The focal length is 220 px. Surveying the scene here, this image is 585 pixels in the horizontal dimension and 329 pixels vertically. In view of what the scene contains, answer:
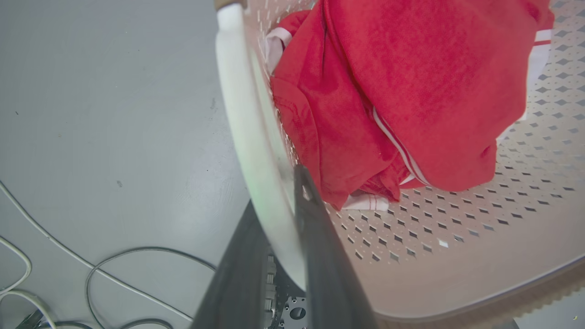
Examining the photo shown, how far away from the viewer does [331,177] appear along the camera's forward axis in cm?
22.9

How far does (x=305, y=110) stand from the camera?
21.6 cm

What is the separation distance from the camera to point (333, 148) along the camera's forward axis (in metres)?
0.22

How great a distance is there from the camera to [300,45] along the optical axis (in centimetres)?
20.8

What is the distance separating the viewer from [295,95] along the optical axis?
0.703 feet

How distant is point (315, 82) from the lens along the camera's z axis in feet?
0.70

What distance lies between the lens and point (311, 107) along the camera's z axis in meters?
0.22
